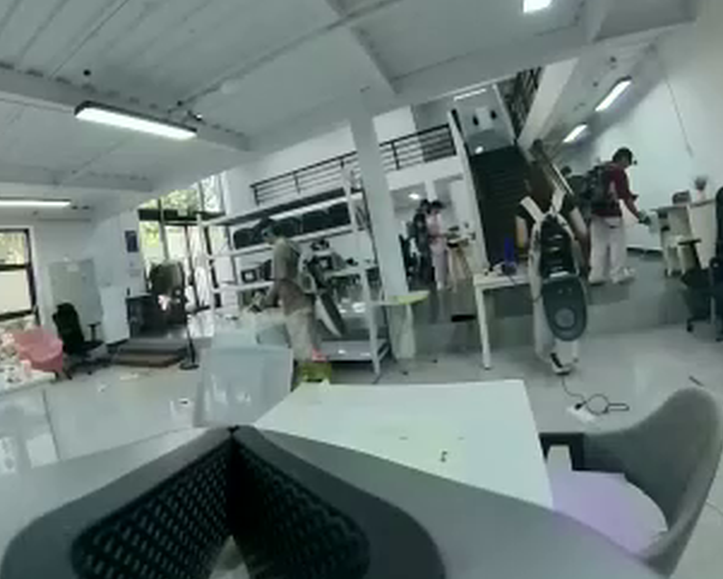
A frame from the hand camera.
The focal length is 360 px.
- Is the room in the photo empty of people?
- No, several people are standing in the room.
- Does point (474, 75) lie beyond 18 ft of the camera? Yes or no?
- No.
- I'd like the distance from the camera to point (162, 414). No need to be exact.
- 10 ft or so.
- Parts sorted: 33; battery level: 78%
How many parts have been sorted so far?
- A total of 33 parts have been sorted so far.
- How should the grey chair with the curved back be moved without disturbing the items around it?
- Hold it firmly by its curved back and move it slowly, keeping it clear of the white table and the cable on the floor.
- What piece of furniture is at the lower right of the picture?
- A grey chair
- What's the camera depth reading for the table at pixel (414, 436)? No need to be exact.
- Around 3 ft.
